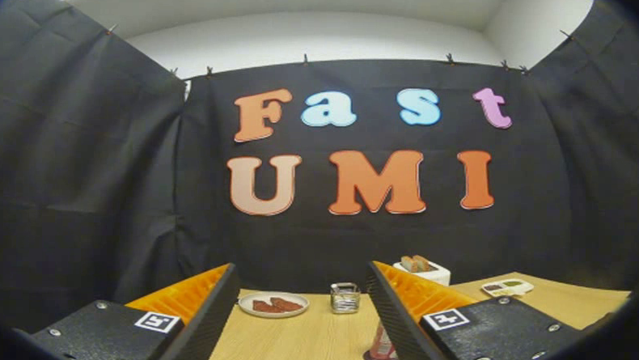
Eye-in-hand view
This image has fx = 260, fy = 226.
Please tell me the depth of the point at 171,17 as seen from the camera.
157.7 centimeters
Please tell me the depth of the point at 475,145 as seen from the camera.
101.2 centimeters
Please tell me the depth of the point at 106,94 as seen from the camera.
77.4 centimeters
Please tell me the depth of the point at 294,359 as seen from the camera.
44.9 centimeters
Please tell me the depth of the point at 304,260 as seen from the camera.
103.5 centimeters
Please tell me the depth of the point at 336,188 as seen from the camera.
106.9 centimeters
